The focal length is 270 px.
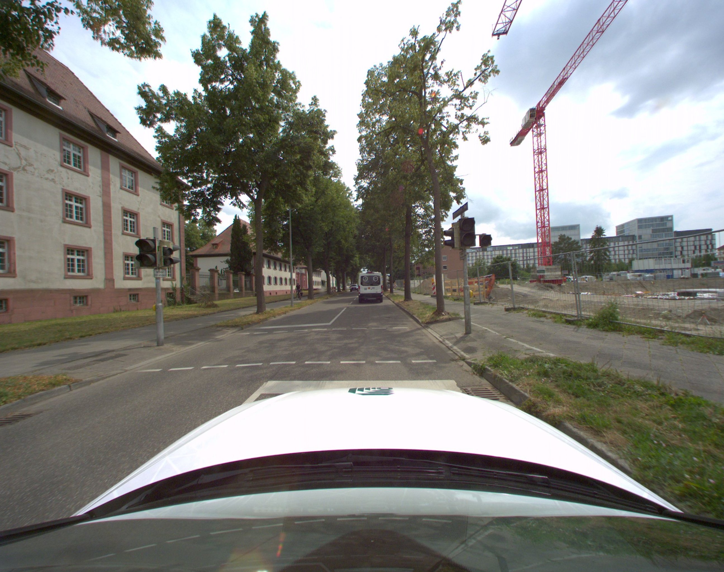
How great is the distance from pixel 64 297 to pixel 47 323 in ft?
18.4

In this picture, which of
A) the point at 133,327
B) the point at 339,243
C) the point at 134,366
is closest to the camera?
the point at 134,366

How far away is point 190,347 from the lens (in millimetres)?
7792

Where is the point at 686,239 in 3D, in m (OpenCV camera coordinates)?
(5.78, -0.80, 4.91)

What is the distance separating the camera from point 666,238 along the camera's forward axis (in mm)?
5195

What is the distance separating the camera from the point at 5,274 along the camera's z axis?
1346 cm

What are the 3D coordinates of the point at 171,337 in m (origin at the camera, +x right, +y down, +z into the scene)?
(-6.30, 1.69, 8.74)

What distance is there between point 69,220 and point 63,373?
59.8 feet

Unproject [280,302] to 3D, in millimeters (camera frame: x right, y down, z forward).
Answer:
(-8610, 1737, 26808)

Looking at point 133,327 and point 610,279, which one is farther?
point 610,279

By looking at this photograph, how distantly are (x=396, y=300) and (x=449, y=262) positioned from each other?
198 ft

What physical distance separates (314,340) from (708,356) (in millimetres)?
7534

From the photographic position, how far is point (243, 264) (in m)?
40.2

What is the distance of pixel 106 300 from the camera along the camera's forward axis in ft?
60.7

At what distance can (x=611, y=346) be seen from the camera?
500cm

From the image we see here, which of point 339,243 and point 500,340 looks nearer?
point 500,340

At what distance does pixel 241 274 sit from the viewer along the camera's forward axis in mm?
38498

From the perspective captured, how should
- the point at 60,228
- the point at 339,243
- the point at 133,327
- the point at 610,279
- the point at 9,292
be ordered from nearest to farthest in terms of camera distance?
the point at 133,327 < the point at 9,292 < the point at 60,228 < the point at 339,243 < the point at 610,279

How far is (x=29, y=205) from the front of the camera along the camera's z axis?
47.8 feet

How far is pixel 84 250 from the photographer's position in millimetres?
17410

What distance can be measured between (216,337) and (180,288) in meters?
20.9

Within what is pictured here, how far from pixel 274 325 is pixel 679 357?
11546 millimetres

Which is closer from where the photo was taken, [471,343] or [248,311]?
[471,343]
